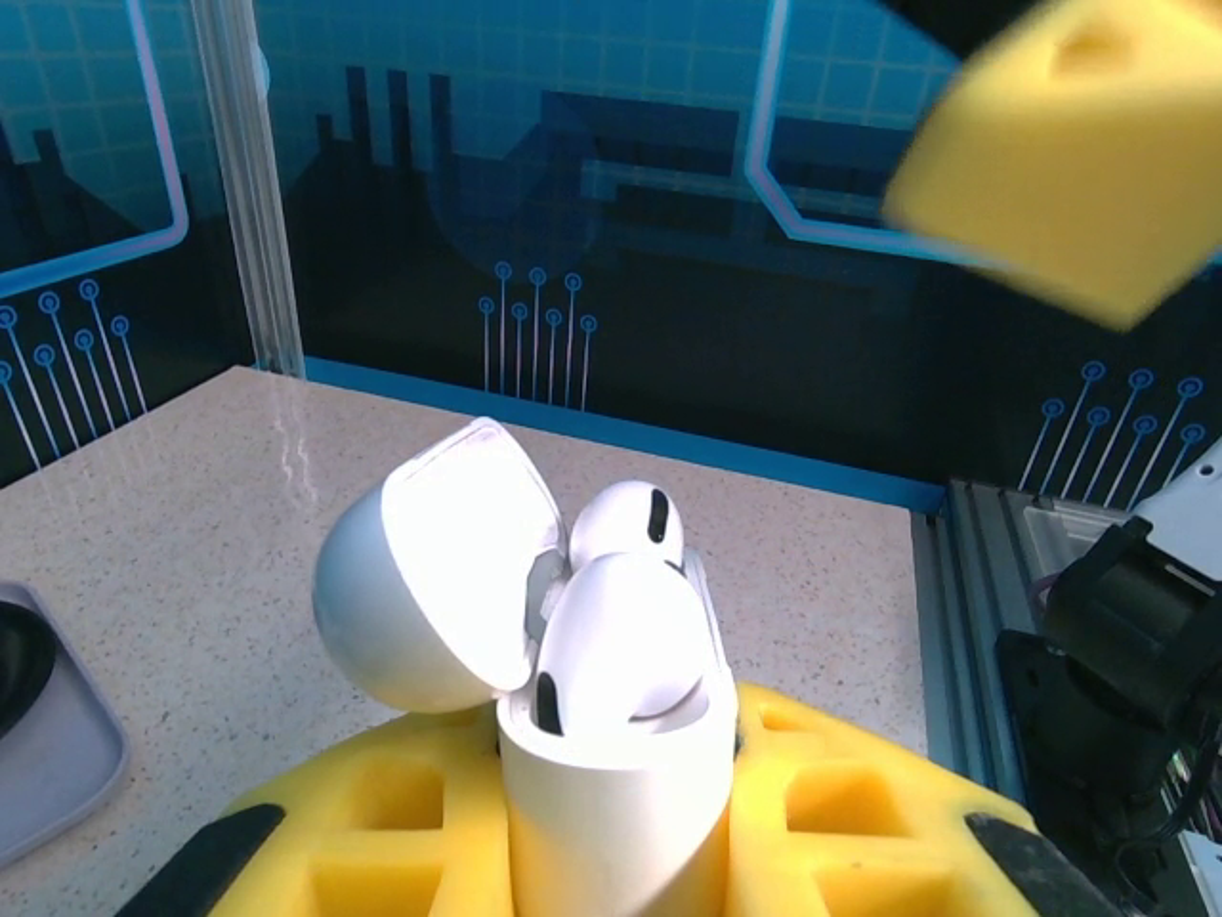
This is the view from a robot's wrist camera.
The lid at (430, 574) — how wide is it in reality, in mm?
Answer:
20 mm
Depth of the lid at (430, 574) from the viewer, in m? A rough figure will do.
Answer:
0.06 m
